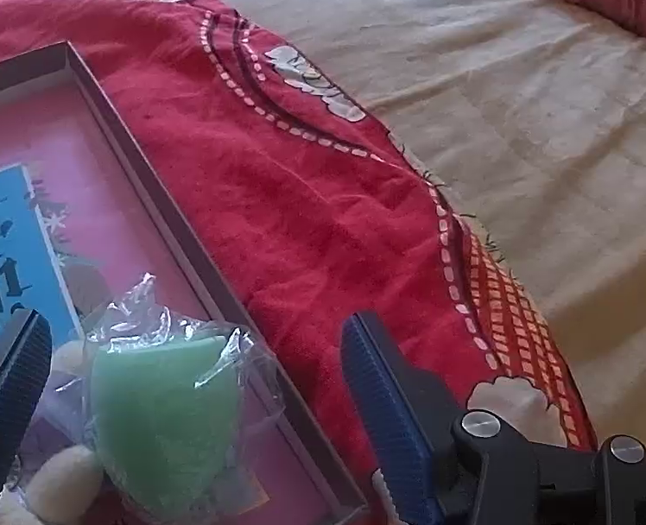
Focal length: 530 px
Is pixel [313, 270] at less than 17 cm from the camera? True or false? False.
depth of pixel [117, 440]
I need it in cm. About 12.8 cm.
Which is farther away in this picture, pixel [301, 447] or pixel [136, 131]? Pixel [136, 131].
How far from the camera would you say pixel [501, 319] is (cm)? About 19.9 cm.
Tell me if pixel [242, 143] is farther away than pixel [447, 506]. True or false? True.
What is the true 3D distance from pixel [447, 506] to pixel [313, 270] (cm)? About 15.3 cm.
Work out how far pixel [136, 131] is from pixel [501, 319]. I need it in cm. About 20.1 cm.
